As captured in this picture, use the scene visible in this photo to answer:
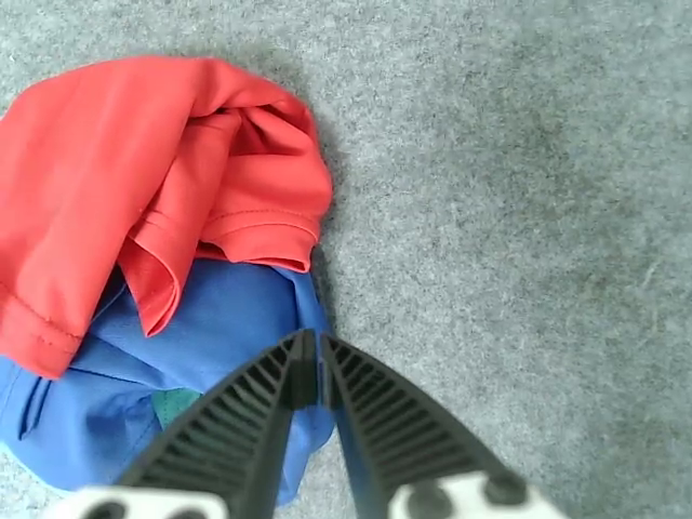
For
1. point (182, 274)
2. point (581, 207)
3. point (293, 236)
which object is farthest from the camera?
point (581, 207)

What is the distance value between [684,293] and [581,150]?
0.301 ft

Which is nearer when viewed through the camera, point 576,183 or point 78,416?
point 78,416

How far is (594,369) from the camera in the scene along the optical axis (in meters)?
0.26

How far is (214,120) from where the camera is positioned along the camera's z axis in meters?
0.24

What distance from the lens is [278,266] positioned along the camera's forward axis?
24.8cm

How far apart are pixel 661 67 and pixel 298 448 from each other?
0.27 metres

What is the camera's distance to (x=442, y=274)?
27.8 cm

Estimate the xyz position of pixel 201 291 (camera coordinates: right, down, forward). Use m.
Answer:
(-0.067, 0.015, 0.230)

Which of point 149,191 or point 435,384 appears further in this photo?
point 435,384

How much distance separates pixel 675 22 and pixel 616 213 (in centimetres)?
10.7

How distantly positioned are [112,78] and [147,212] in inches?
3.42

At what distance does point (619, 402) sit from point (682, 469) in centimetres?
4.7

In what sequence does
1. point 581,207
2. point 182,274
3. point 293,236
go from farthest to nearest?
point 581,207
point 293,236
point 182,274

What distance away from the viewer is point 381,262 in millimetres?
284

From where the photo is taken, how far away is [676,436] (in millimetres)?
255

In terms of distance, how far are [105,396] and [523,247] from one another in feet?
0.72

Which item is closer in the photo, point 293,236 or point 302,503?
point 293,236

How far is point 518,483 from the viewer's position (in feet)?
0.25

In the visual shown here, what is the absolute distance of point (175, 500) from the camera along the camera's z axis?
0.07m

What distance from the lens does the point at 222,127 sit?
0.24 m

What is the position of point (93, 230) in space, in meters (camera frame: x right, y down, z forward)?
(-0.102, -0.012, 0.200)

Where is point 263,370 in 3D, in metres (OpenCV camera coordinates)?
(-0.019, 0.025, 0.112)
